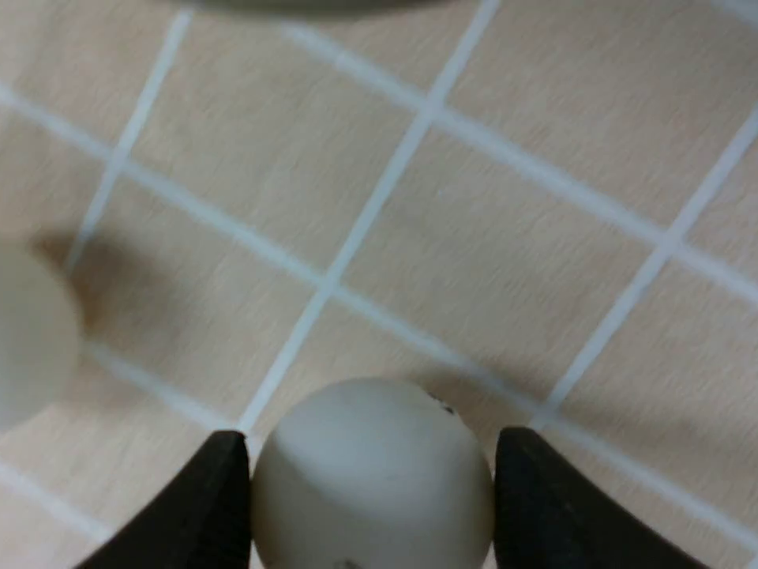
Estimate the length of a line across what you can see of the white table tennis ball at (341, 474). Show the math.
Physical size ≈ 3.4 cm
Edge pixels: (254, 474), (489, 474)
Size in pixels = 489 - 254 = 235 px
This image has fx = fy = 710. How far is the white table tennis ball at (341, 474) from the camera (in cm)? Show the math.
Distance from the camera = focal length * physical size / size in pixels = 710 * 3.4 / 235 = 10.3 cm
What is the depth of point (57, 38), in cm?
13.8
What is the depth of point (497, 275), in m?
0.131
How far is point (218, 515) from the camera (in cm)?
9.4
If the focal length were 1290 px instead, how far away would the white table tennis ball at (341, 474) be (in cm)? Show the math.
Distance from the camera = focal length * physical size / size in pixels = 1290 * 3.4 / 235 = 18.7 cm
